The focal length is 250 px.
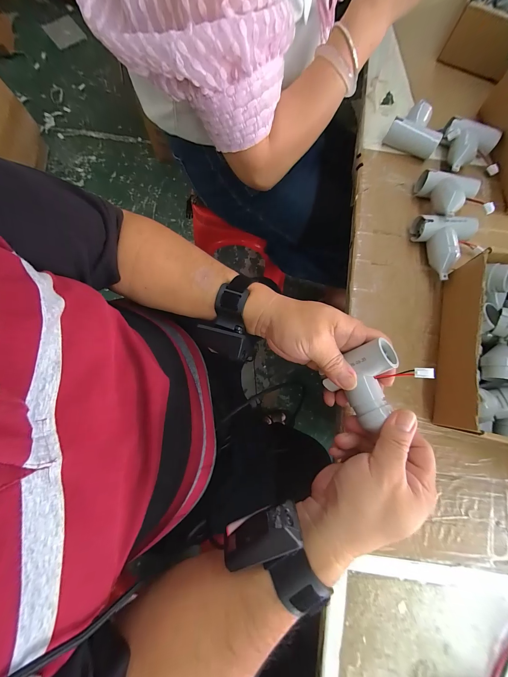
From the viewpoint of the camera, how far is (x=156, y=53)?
262 mm

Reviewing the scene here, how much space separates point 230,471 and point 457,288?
0.460m

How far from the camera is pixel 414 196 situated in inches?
15.20

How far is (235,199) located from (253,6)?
31.0cm

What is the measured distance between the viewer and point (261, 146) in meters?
0.340

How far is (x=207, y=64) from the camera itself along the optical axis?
0.267m

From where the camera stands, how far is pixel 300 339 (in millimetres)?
244

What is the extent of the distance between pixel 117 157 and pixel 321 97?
1334 mm

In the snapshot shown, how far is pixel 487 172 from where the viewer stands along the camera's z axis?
387 mm

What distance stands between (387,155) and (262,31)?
0.845 feet

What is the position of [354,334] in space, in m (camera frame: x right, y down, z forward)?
(0.101, -0.004, 0.254)

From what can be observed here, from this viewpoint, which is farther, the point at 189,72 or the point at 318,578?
the point at 189,72

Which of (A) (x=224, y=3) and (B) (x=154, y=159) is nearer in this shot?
(A) (x=224, y=3)

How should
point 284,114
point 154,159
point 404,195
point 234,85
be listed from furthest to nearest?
point 154,159 → point 404,195 → point 284,114 → point 234,85

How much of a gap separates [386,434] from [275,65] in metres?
0.421

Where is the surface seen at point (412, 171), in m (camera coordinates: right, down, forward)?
(0.250, -0.264, 0.398)

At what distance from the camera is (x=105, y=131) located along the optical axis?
130.4 centimetres

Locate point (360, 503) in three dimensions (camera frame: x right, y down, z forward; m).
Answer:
(0.085, 0.132, 0.202)

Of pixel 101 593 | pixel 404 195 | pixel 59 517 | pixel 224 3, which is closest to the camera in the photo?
pixel 59 517

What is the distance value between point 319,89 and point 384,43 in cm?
26.9

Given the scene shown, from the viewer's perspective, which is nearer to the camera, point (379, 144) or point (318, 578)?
point (318, 578)

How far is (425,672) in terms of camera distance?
26.4cm

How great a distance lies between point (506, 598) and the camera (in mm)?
279
